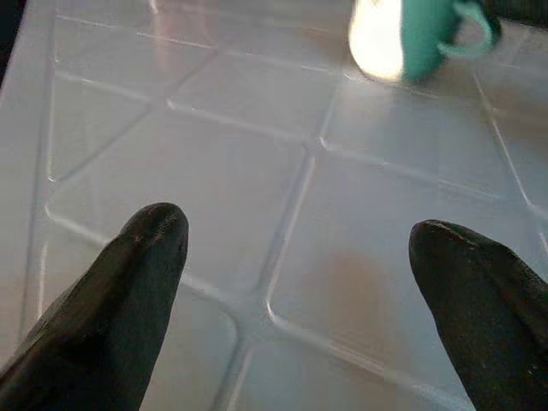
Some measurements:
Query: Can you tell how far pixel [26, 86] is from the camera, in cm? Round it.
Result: Approximately 23 centimetres.
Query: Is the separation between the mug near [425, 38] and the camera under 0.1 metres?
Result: nope
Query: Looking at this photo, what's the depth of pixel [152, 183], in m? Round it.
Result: Around 0.16 metres.
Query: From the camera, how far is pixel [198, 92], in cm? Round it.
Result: About 23 centimetres.
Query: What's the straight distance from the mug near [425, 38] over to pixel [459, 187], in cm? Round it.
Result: Around 12 centimetres.
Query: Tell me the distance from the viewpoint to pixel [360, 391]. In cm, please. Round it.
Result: Estimated at 10 centimetres.
